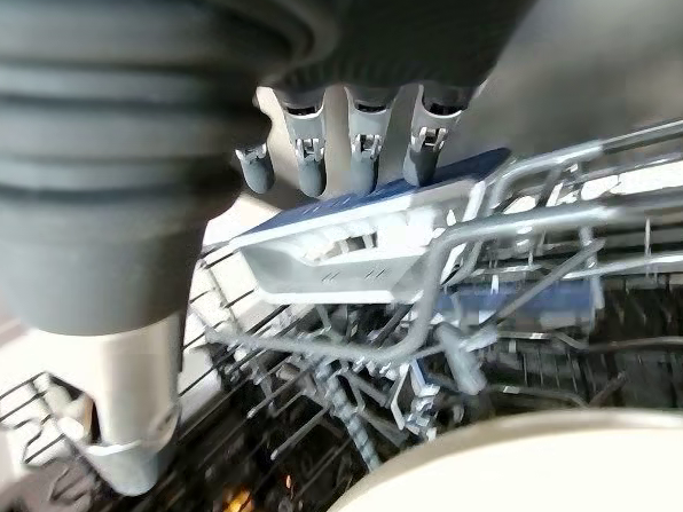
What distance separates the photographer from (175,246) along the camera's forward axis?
0.062 meters

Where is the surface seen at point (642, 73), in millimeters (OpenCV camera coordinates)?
(132, -80, 174)

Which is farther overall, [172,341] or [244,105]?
[172,341]

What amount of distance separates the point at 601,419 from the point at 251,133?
10.9 centimetres

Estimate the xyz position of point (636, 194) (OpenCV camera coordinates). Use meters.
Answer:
(0.073, -0.015, 0.097)

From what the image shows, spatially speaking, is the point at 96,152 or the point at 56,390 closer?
the point at 96,152

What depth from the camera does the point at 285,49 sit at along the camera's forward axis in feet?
0.184

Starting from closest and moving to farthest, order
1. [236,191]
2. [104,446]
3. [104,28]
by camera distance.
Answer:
[104,28], [236,191], [104,446]

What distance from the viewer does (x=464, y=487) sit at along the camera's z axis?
0.347 feet

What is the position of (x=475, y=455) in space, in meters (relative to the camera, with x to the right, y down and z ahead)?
(0.038, 0.057, 0.104)

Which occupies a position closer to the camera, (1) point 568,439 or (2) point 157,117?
(2) point 157,117

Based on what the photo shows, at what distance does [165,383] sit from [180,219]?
0.166 feet

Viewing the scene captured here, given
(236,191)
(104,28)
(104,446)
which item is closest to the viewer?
(104,28)

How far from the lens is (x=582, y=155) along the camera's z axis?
5.76 inches

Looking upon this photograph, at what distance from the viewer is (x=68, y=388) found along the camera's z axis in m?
0.081

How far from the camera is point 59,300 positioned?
6.0 centimetres

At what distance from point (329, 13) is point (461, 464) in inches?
4.49

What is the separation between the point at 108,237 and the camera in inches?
2.16

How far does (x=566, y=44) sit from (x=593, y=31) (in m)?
0.010

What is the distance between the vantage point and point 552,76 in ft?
0.622

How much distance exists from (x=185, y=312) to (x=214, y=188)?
0.109 ft

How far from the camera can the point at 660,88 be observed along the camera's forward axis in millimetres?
175
